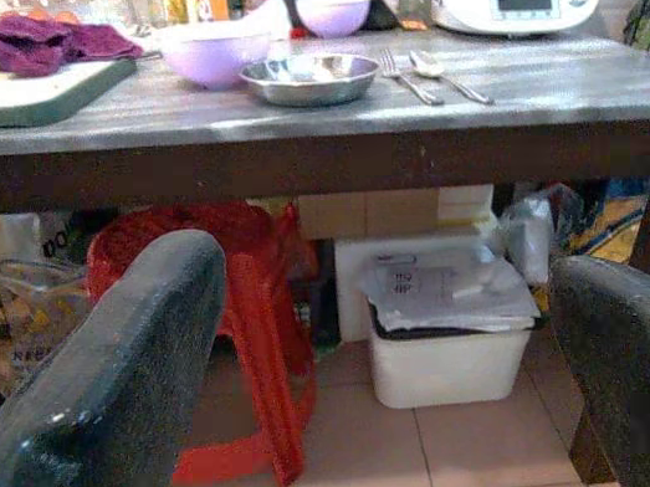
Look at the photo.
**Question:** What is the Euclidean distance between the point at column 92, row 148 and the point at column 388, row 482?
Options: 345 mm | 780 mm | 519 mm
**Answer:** 780 mm

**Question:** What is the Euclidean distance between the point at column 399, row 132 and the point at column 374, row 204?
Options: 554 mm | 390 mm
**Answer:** 554 mm

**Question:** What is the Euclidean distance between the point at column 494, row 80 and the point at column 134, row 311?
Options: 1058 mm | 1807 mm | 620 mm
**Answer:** 620 mm

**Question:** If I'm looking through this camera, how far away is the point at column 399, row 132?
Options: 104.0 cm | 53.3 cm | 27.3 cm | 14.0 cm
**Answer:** 53.3 cm

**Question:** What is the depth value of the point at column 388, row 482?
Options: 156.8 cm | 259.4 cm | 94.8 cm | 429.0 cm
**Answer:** 94.8 cm

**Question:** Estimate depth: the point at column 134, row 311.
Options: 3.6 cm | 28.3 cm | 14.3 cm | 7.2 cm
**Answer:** 7.2 cm

